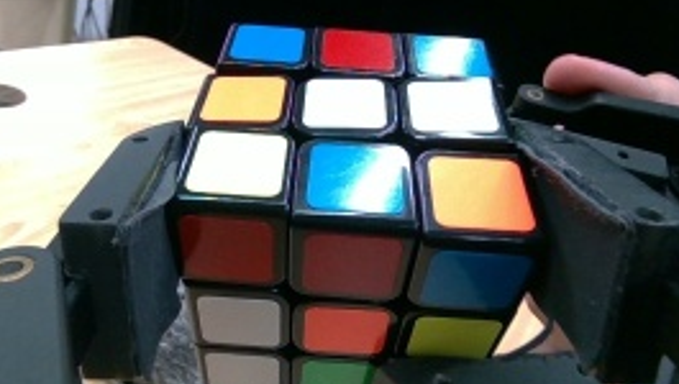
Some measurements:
Point [144, 334] is how far from the camera? Measure in centimeters. Leave out the unit.
7.9

How far is point [165, 144] located from point [257, 344]? Measure in centimeters. Leave out the unit.
4.1

i need the depth for point [526, 37]
Measure in centimeters. Leave out the unit.
113.2

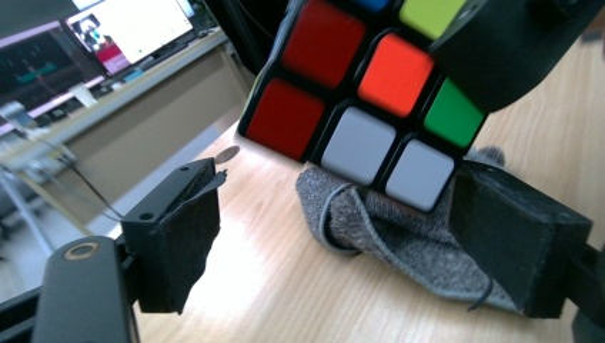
Point [189, 169] is how far from the camera? Measure in centimeters. Leave out the unit.
9.5

How far is point [354, 69] located from point [240, 277]? Measure in centimeters. Leave out the unit.
23.4

i need the depth for point [354, 69]
Measure in centimeters. Leave out the unit.
9.0

